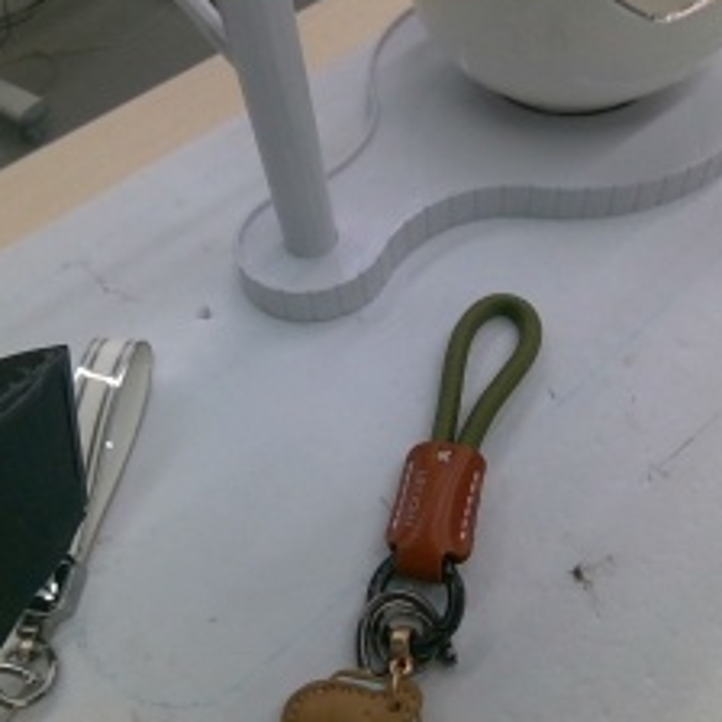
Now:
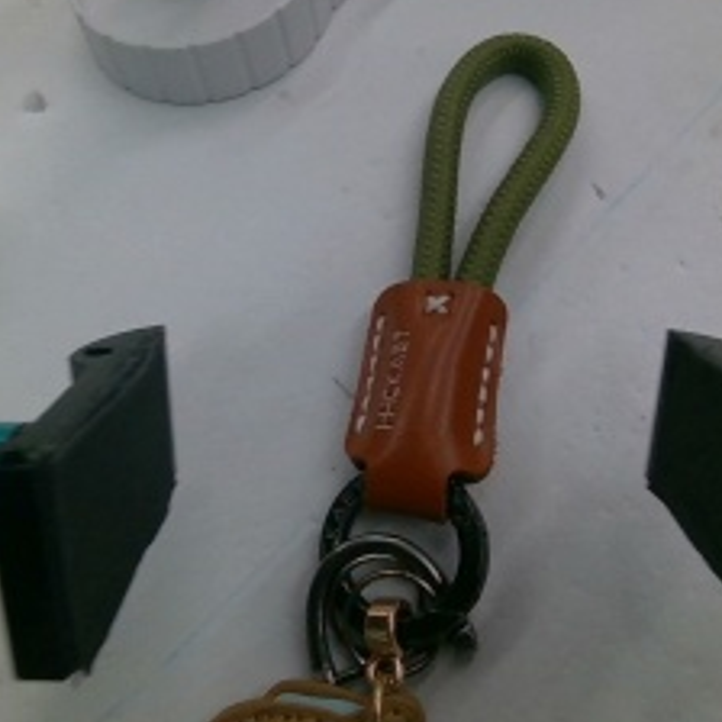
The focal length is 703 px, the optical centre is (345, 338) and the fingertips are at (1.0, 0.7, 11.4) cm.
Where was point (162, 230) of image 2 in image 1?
[280, 401]
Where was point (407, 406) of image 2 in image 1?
[423, 515]
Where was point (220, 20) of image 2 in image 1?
[326, 276]
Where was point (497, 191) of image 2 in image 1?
[487, 390]
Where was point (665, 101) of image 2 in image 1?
[597, 339]
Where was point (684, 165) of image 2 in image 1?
[606, 381]
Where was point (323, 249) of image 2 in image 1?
[379, 419]
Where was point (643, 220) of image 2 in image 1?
[577, 414]
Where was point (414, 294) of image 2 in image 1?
[431, 450]
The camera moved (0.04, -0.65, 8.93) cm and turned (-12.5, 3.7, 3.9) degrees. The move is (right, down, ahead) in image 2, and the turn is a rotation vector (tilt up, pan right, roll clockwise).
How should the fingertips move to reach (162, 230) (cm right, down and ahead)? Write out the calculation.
Same point in image 1: (280, 401)
Lens distortion: small
Corrected for the turn = (280, 401) rotated by (12.5, -3.7, -3.9) degrees = (233, 253)
Shift in x = 233 - 162 = 71 px
Pixels from centre = 233 - 345 = -112 px
Depth = (focal length * move right - pixels from centre * move ahead) / shift = (703 * 0.04 - (-112) * 8.93) / 71 = (28.12 - (-1000.16)) / 71 = 1028.28 / 71 = 14.5 cm
Right of the camera = (x - centre x) * depth / focal length = (162 - 345) * 14.5 / 703 = -3.8 cm
Down from the camera = (y - centre y) * depth / focal length = (230 - 338) * 14.5 / 703 = -2.2 cm
Offset = (right, down, depth) - fingertips = (-3.8, -2.2, 14.5) - (1.0, 0.7, 11.4) = (-4.8, -2.9, 3.1) cm
If I closed now, would that point be between the fingertips? no
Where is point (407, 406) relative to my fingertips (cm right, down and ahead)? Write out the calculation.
Same point in image 1: (423, 515)
Lens distortion: small
Corrected for the turn = (423, 515) rotated by (12.5, -3.7, -3.9) degrees = (382, 354)
Shift in y = 354 - 406 = -52 px
Pixels from centre = 354 - 338 = 16 px
Depth = (focal length * move down - pixels from centre * move ahead) / shift = (703 * (-0.65) - 16 * 8.93) / (-52) = (-456.95 - 142.88) / (-52) = -599.83 / (-52) = 11.5 cm
Right of the camera = (x - centre x) * depth / focal length = (407 - 345) * 11.5 / 703 = 1.0 cm
Down from the camera = (y - centre y) * depth / focal length = (406 - 338) * 11.5 / 703 = 1.1 cm
Offset = (right, down, depth) - fingertips = (1.0, 1.1, 11.5) - (1.0, 0.7, 11.4) = (0.0, 0.4, 0.1) cm
If I closed now, would that point be between the fingertips? yes
